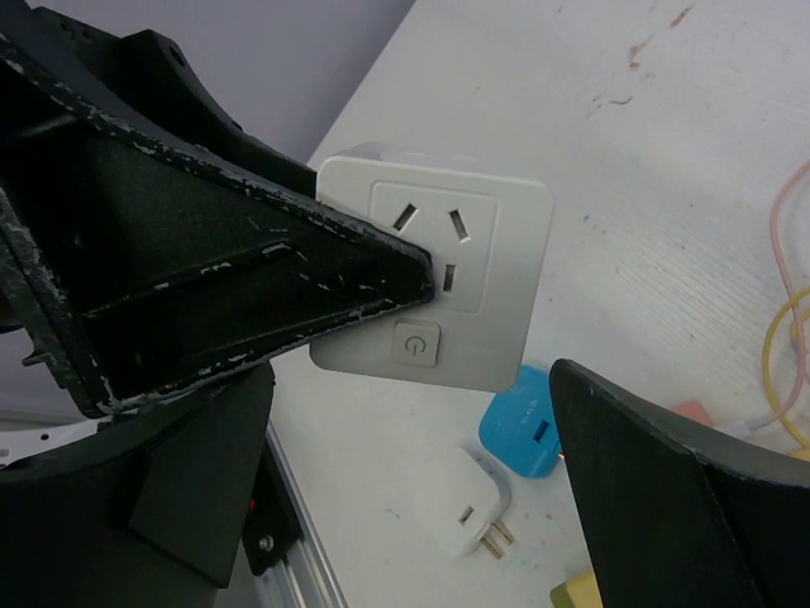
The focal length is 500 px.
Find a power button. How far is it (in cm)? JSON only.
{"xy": [414, 347], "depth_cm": 13.2}
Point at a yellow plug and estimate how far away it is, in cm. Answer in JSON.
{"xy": [580, 589], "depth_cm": 26.8}
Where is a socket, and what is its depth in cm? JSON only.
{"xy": [482, 224], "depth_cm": 12.0}
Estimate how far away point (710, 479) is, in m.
0.068
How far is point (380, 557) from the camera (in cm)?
39.0
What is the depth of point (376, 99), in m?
0.554
